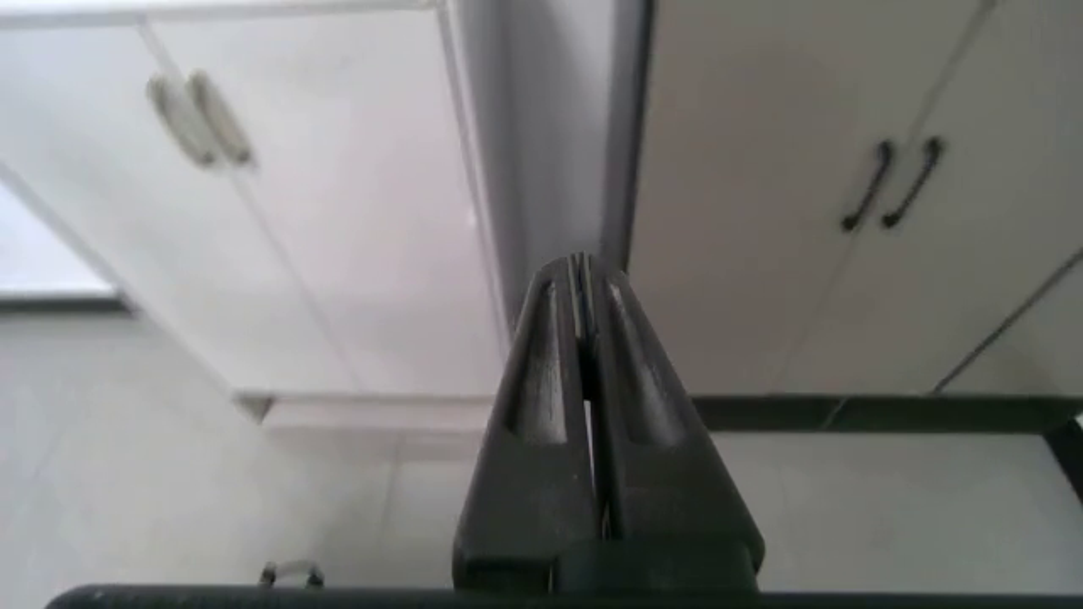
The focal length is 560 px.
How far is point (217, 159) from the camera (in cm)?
68.5
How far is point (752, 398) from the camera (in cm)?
114.3
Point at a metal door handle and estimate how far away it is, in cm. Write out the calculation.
Position in the image: (208, 100)
Endpoints: (192, 74), (246, 162)
Apparent span = √((246 - 192)² + (162 - 74)²) = 103 px
Real span ≈ 11.6 cm
Depth = focal length · real span / apparent span = 560 · 11.6 / 103 = 63.1 cm
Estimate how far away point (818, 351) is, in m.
1.07
